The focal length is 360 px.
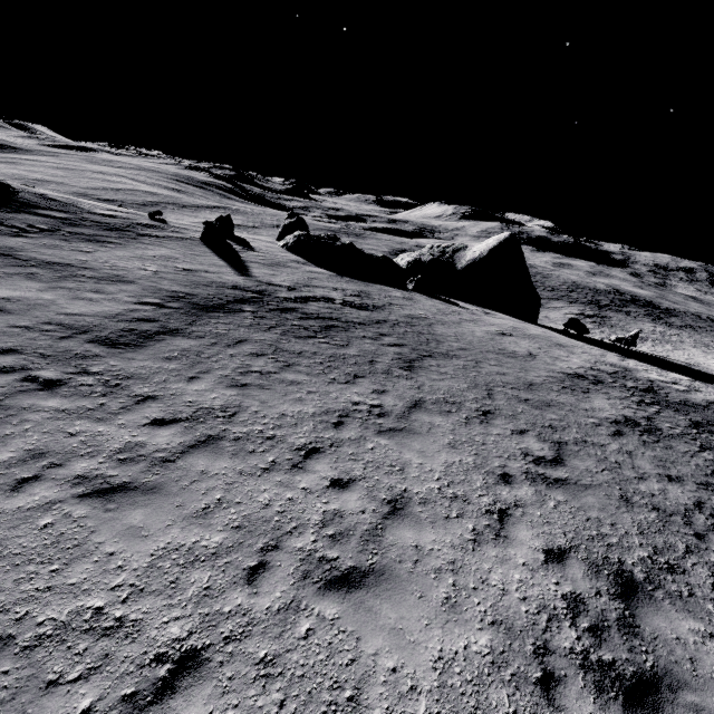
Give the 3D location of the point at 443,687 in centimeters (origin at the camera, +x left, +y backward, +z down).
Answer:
(-105, -435, 403)

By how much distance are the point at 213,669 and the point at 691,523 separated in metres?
9.99

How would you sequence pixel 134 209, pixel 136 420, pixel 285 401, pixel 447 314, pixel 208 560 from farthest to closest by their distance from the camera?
pixel 134 209
pixel 447 314
pixel 285 401
pixel 136 420
pixel 208 560

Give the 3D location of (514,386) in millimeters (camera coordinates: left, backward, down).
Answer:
(-5769, -13047, 1080)

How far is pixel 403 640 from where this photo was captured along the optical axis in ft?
15.5

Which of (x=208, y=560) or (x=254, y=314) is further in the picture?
(x=254, y=314)

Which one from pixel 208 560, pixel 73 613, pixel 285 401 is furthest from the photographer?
pixel 285 401

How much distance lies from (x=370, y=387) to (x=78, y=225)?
20694 millimetres

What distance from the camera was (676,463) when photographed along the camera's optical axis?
10.3 m

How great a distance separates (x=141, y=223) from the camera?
2411 centimetres

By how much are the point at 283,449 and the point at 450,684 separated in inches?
188

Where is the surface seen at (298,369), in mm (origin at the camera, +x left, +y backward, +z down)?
(1821, -11102, 399)

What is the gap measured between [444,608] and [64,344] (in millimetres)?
11171

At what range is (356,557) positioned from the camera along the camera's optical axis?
18.7 ft

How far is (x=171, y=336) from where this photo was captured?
451 inches

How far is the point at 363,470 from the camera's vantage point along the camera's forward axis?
7.59 metres

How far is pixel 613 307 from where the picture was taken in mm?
63406

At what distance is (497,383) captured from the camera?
512 inches

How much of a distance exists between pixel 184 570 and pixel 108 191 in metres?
90.1

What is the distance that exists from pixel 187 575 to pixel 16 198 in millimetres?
28054

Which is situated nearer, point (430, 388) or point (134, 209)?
point (430, 388)

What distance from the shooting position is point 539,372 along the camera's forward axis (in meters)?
14.9
